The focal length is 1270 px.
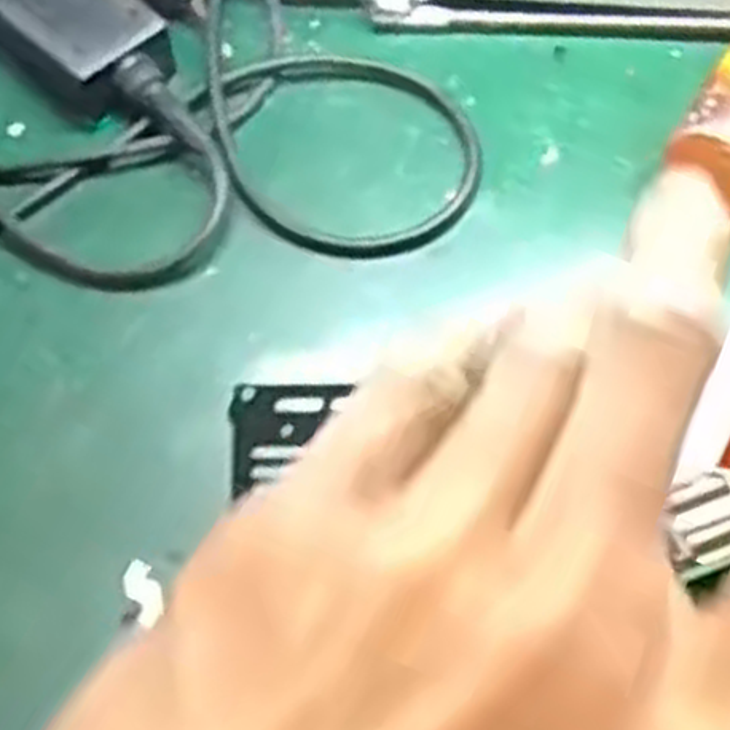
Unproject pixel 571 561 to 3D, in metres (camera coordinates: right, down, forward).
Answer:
(0.024, 0.023, 0.149)

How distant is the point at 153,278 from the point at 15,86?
13.0 centimetres

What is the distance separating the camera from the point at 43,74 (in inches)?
23.62

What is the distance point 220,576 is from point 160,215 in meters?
0.425

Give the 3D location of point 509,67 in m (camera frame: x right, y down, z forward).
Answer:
(0.068, -0.141, 0.598)

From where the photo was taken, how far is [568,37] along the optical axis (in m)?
0.605

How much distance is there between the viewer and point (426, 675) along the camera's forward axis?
0.462 ft

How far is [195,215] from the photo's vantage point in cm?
56.1

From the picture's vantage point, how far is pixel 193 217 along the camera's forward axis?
22.10 inches

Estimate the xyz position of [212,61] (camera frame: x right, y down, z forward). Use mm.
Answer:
(-70, -141, 597)

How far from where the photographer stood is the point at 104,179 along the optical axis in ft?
1.908

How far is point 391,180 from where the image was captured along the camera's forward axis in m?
0.567

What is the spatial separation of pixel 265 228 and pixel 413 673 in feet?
1.412

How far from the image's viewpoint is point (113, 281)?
0.544 metres

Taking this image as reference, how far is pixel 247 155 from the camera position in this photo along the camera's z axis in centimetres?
57.1

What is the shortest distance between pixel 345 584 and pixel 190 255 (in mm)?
418

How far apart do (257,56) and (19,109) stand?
0.113 m

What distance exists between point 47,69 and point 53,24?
0.020m

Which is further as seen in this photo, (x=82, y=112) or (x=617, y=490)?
(x=82, y=112)
